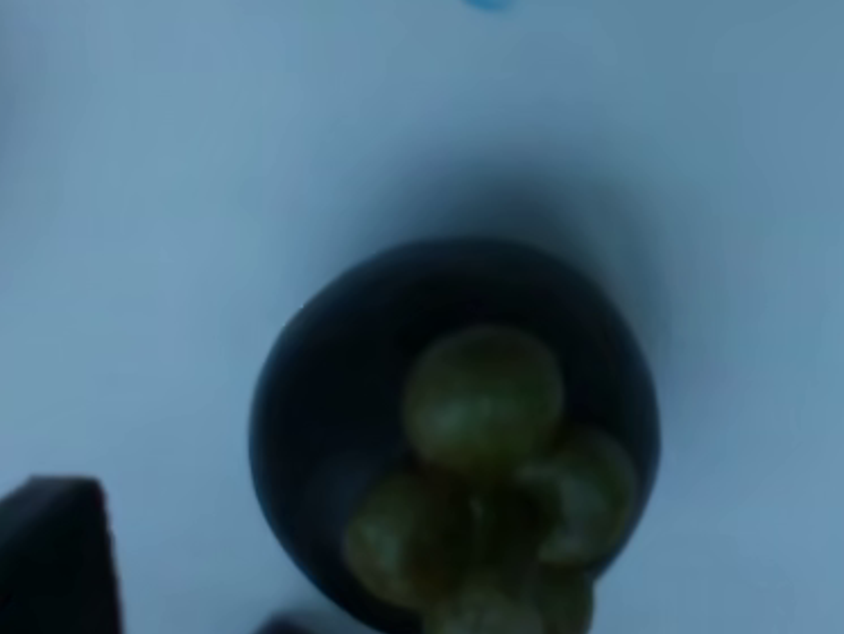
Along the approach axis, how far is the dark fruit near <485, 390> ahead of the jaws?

6.7 cm

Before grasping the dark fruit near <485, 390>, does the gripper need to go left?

yep

